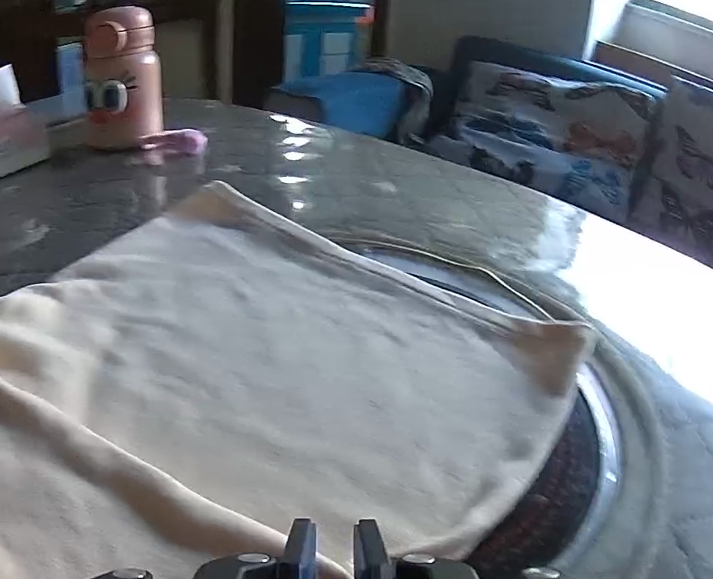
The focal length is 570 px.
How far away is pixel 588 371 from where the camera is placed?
0.288 m

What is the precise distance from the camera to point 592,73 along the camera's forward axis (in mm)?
1610

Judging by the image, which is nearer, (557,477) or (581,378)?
(557,477)

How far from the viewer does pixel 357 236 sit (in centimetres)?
39.4

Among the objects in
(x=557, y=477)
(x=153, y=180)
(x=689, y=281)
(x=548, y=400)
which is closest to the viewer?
(x=557, y=477)

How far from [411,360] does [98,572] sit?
6.93 inches

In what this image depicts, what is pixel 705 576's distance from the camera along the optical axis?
177 mm

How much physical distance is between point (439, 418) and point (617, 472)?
8.6 centimetres

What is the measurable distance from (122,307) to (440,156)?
141.8cm

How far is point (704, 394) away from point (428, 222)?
0.770ft

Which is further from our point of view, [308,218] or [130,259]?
[308,218]

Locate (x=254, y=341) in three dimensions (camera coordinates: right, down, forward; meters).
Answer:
(-0.051, 0.025, 0.280)

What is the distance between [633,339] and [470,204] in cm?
19.6

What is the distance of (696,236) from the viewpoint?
1.384m

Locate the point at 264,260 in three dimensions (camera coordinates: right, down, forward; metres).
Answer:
(-0.057, -0.019, 0.351)

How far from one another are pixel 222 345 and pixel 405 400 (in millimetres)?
95

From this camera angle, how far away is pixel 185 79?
280.5cm

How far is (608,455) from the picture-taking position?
9.26 inches

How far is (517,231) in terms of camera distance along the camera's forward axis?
1.427 ft

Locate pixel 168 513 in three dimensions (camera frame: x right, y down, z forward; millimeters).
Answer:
(-65, 75, 175)

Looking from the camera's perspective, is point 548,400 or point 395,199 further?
point 395,199

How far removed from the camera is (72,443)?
19.6 centimetres

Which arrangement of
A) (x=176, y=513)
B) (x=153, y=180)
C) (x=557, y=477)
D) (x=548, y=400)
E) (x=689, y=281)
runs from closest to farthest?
(x=176, y=513), (x=557, y=477), (x=548, y=400), (x=689, y=281), (x=153, y=180)
